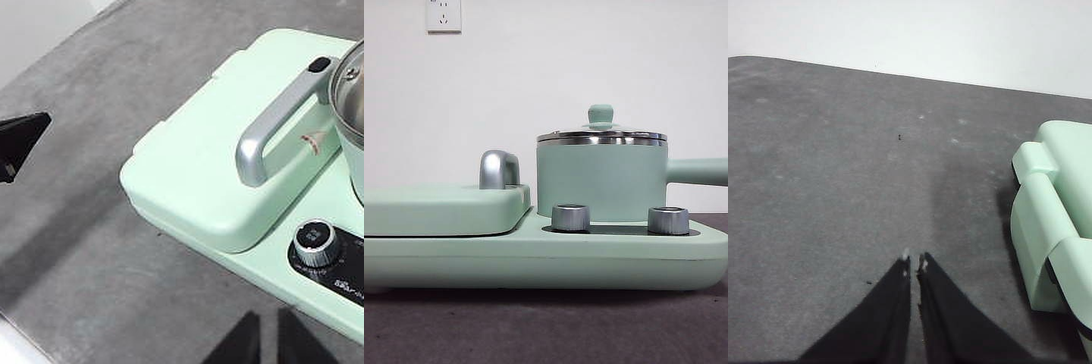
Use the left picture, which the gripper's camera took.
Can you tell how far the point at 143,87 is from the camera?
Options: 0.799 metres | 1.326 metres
0.799 metres
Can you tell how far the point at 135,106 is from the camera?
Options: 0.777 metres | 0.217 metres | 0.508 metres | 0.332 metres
0.777 metres
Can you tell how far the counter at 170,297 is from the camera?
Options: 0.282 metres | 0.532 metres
0.532 metres
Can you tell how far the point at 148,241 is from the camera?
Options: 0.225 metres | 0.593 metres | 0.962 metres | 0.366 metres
0.593 metres
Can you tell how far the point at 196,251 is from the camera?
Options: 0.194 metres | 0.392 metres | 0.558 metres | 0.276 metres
0.558 metres
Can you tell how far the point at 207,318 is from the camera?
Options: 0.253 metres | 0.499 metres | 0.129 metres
0.499 metres
